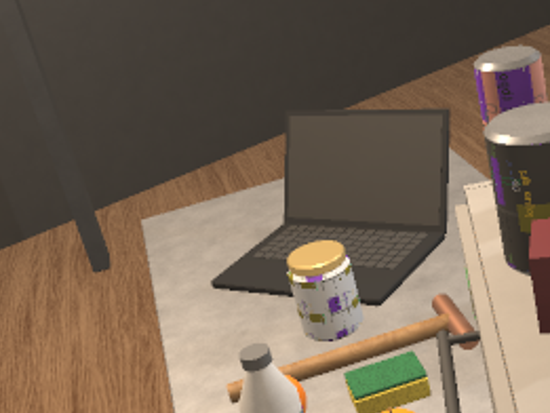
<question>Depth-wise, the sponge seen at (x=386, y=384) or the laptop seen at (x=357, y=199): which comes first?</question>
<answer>sponge</answer>
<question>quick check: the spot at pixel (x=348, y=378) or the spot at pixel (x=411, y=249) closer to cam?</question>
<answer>spot at pixel (x=348, y=378)</answer>
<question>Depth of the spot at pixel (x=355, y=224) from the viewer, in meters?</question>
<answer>1.58</answer>
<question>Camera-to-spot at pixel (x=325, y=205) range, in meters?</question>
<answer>1.61</answer>
